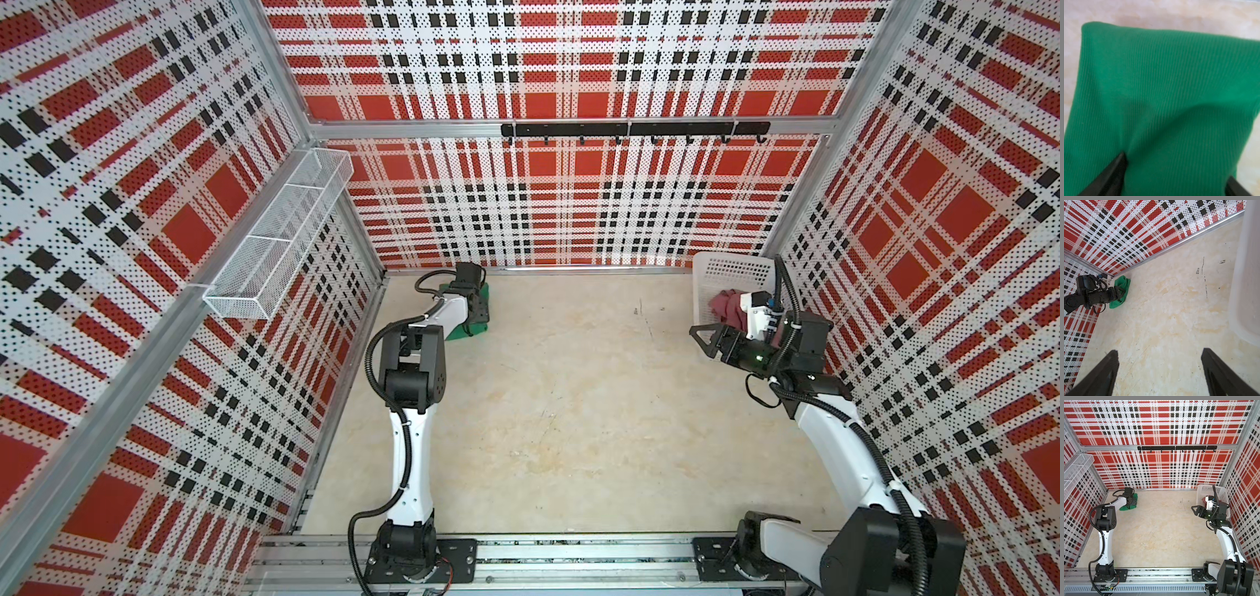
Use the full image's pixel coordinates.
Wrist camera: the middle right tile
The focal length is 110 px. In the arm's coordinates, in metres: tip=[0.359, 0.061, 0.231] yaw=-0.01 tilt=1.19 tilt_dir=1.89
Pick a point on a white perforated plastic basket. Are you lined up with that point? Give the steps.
White perforated plastic basket: pixel (1247, 284)
Going straight down, the gripper lands at: (1222, 368)
Gap right in the image ~ 0.094 m
Gap up in the image ~ 0.106 m
Image right, in the arm's axes = (cos(yaw), sin(yaw)) = (cos(-0.01), sin(-0.01)) = (1.000, -0.010)
Image up, in the arm's axes = (-sin(yaw), cos(yaw)) = (0.010, 1.000)
Move = gap right * image right + gap up * image up = 0.094 * (1.000, -0.010) + 0.106 * (0.010, 1.000) = (0.095, 0.105) m
Target = tip + move = (0.359, 0.061) + (0.095, 0.105) = (0.454, 0.166) m
Length of the move = sqrt(0.095**2 + 0.105**2) = 0.142 m
Lined up (within 0.02 m)? 0.142 >= 0.02, so no
